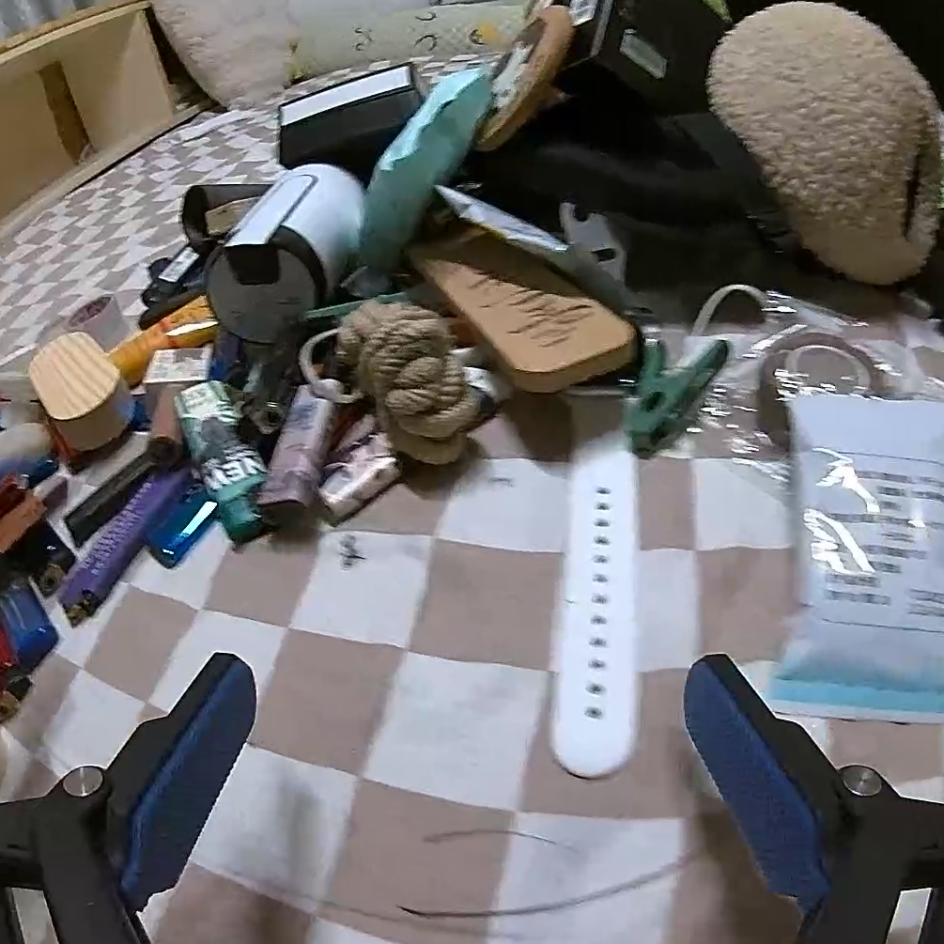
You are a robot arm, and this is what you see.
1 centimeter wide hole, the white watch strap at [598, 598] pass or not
nope
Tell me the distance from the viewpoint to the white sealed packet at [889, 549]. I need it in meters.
0.126 meters
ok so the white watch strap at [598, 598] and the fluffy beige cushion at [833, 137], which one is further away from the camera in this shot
the fluffy beige cushion
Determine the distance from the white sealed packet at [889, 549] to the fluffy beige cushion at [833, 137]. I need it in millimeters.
185 millimeters
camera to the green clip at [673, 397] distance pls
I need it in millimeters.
183 millimeters
